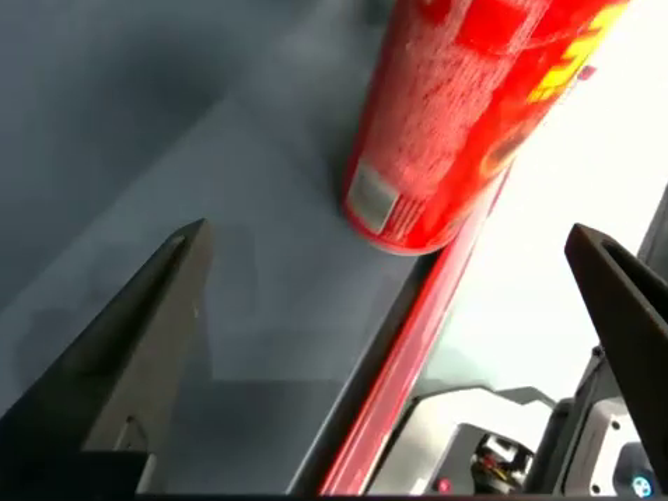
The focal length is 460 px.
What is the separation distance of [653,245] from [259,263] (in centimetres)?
45.5

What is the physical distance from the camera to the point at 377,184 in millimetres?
195

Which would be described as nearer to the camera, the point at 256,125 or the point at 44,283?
the point at 44,283

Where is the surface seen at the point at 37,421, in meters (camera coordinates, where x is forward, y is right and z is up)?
(0.070, -0.044, -0.026)

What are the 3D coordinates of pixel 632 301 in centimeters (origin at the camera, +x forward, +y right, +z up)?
(9.2, 6.2, -1.1)

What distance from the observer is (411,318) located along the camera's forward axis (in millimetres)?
217

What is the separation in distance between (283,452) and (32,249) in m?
0.139

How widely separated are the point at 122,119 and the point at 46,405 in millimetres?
204

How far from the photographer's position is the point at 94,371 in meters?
0.081

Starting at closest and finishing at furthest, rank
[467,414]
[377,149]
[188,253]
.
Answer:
1. [188,253]
2. [377,149]
3. [467,414]

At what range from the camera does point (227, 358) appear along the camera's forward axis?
193 millimetres

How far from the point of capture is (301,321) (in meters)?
0.204

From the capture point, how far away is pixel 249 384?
0.622 ft

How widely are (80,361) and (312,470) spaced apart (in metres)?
0.124

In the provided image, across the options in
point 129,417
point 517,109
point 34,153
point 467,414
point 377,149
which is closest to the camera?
point 129,417

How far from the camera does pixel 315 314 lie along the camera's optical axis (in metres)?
0.206

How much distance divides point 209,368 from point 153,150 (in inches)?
4.58

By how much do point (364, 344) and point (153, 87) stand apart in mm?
179

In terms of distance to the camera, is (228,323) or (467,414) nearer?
(228,323)

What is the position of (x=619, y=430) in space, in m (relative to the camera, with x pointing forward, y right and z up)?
(0.379, 0.246, -0.155)

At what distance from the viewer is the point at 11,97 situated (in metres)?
0.242

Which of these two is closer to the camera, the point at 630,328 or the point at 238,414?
the point at 630,328

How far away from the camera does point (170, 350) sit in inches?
3.82
